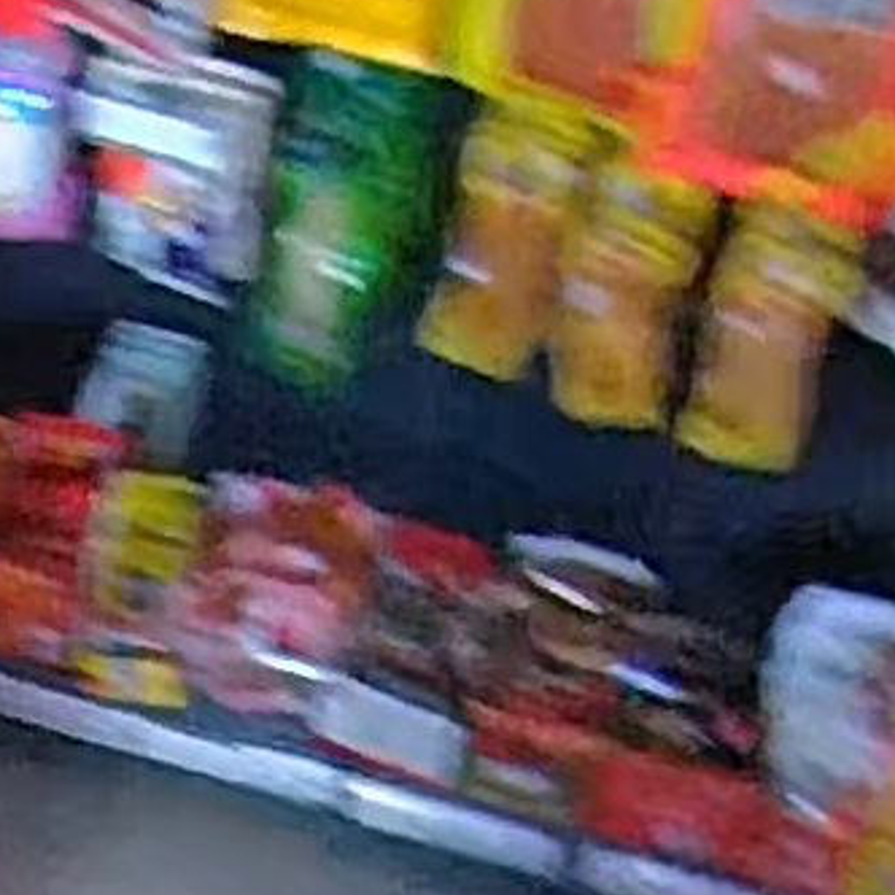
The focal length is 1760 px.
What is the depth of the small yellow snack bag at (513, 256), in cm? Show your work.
Opposite edges: (549, 103), (460, 369)
True span ≈ 22.1 cm
Span in the image = √((549 − 460)² + (369 − 103)²) = 280 px
Depth = focal length × true span ÷ span in the image = 1760 × 22.1 ÷ 280 = 138.9 cm
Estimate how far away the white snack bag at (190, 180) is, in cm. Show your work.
Opposite edges: (190, 53), (192, 299)
True span ≈ 19.4 cm
Span in the image = √((192 − 190)² + (299 − 53)²) = 246 px
Depth = focal length × true span ÷ span in the image = 1760 × 19.4 ÷ 246 = 138.8 cm
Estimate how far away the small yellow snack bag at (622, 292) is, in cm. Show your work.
Opposite edges: (656, 173), (592, 425)
True span ≈ 20.3 cm
Span in the image = √((656 − 592)² + (425 − 173)²) = 260 px
Depth = focal length × true span ÷ span in the image = 1760 × 20.3 ÷ 260 = 137.4 cm
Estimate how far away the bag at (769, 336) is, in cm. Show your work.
Opposite edges: (806, 208), (722, 465)
True span ≈ 21.3 cm
Span in the image = √((806 − 722)² + (465 − 208)²) = 270 px
Depth = focal length × true span ÷ span in the image = 1760 × 21.3 ÷ 270 = 138.8 cm
